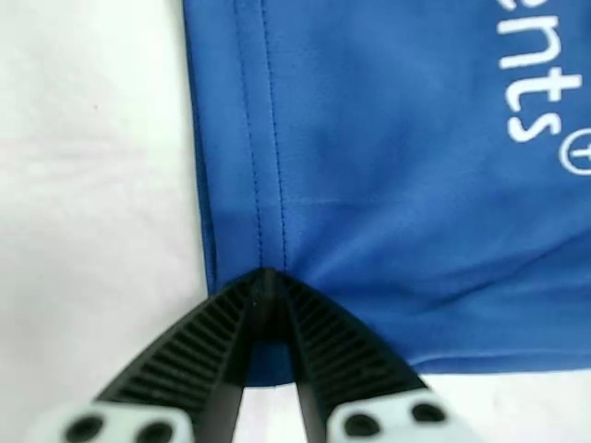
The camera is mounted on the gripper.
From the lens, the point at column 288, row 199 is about 11.9cm away.
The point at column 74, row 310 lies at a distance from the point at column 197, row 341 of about 6.2cm.
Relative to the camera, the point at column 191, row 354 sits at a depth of 9.2cm.
